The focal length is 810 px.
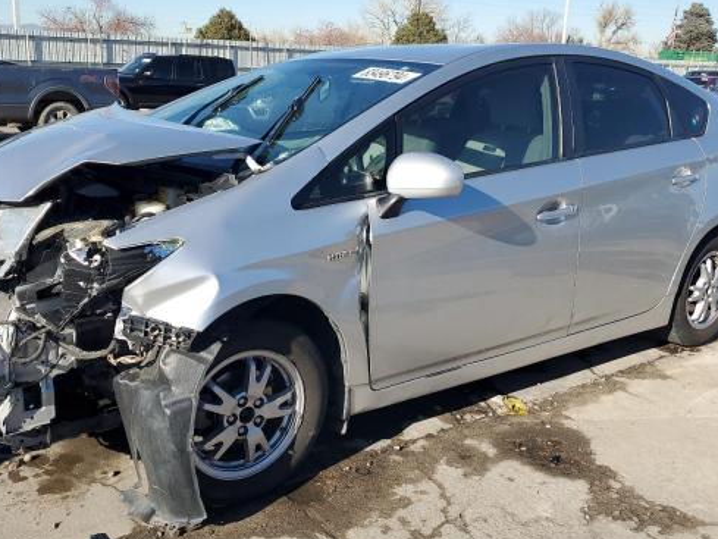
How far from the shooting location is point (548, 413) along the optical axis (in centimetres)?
432

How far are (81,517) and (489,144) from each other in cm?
241

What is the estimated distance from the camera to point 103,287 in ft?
9.79

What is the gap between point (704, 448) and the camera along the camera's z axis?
4016 mm

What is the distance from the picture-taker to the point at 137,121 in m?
4.00

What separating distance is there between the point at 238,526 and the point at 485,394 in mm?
1801

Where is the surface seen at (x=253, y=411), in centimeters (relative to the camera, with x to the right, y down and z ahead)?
(-42, 56, 322)

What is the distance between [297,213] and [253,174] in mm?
265

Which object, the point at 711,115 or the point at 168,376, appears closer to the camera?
the point at 168,376

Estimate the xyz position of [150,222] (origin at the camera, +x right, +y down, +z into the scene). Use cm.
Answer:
(-79, -18, 306)

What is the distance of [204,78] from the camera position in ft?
68.3

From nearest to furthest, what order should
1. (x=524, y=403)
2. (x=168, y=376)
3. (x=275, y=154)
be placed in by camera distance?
(x=168, y=376)
(x=275, y=154)
(x=524, y=403)

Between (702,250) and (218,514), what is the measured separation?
334 cm

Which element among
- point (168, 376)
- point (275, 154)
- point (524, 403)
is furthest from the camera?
point (524, 403)

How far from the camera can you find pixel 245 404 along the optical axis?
3.19 metres

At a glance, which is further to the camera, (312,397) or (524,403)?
(524,403)

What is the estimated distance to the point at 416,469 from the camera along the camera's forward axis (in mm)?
3657

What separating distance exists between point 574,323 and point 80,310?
2516 millimetres

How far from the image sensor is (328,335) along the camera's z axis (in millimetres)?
3346

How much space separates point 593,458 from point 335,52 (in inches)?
99.4

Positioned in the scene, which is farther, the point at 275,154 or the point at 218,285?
the point at 275,154

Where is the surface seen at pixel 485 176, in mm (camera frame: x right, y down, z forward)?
(581, -427, 3765)

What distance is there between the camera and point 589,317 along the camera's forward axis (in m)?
4.36
